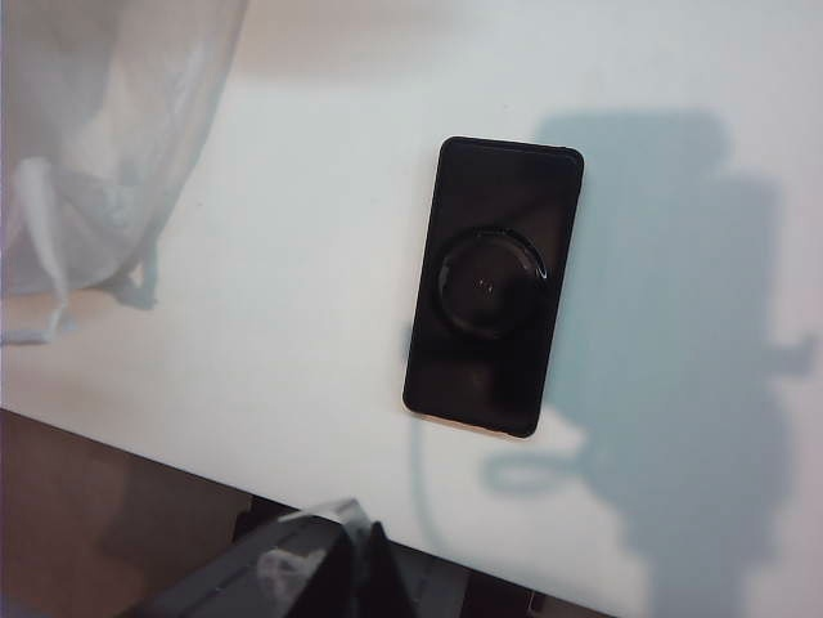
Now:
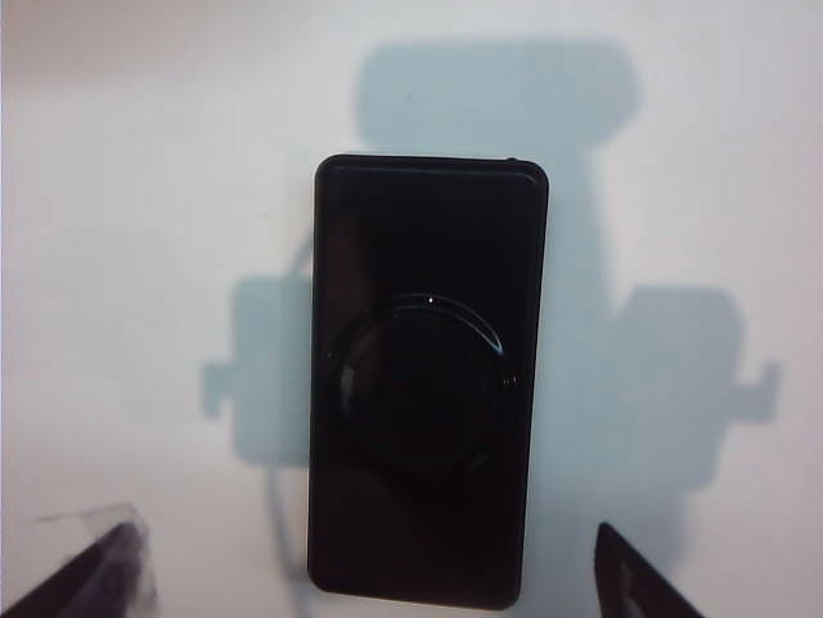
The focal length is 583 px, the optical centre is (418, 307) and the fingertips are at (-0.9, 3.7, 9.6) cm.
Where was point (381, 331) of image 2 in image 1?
[468, 245]
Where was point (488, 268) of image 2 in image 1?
[539, 212]
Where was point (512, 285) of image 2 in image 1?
[554, 224]
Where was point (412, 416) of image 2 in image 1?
[481, 300]
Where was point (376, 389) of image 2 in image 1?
[461, 281]
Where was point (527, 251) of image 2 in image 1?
[566, 206]
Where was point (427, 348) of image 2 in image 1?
[496, 258]
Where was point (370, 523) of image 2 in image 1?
[447, 366]
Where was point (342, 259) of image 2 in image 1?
[451, 198]
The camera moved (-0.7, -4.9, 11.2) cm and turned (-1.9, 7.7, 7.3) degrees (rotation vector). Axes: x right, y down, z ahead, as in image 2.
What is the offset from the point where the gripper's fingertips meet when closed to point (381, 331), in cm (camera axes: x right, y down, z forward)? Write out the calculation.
Match in image 1: (468, 245)
Lens distortion: small
With the camera's turn undone = (468, 245) rotated by (1.9, -7.7, -7.3) degrees = (380, 225)
Disparity in y = 225 - 331 = -106 px
Pixels from centre = 225 - 307 = -82 px
Depth = (focal length × move down - pixels from centre × move ahead) / disparity = (583 × (-4.9) - (-82) × 11.2) / (-106) = (-2856.7 - (-918.4)) / (-106) = -1938.3 / (-106) = 18.3 cm
Right of the camera = (x - centre x) × depth / focal length = (381 - 418) × 18.3 / 583 = -1.2 cm
Down from the camera = (y - centre y) × depth / focal length = (331 - 307) × 18.3 / 583 = 0.8 cm
Offset = (right, down, depth) - fingertips = (-1.2, 0.8, 18.3) - (-0.9, 3.7, 9.6) = (-0.3, -2.9, 8.7) cm
Between the fingers? no
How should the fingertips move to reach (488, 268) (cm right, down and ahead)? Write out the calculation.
Match in image 1: (539, 212)
Lens distortion: small
With the camera's turn undone = (539, 212) rotated by (1.9, -7.7, -7.3) degrees = (446, 184)
Disparity in y = 184 - 268 = -84 px
Pixels from centre = 184 - 307 = -123 px
Depth = (focal length × move down - pixels from centre × move ahead) / disparity = (583 × (-4.9) - (-123) × 11.2) / (-84) = (-2856.7 - (-1377.6)) / (-84) = -1479.1 / (-84) = 17.6 cm
Right of the camera = (x - centre x) × depth / focal length = (488 - 418) × 17.6 / 583 = 2.1 cm
Down from the camera = (y - centre y) × depth / focal length = (268 - 307) × 17.6 / 583 = -1.2 cm
Offset = (right, down, depth) - fingertips = (2.1, -1.2, 17.6) - (-0.9, 3.7, 9.6) = (3.0, -4.9, 8.0) cm
Between the fingers? no
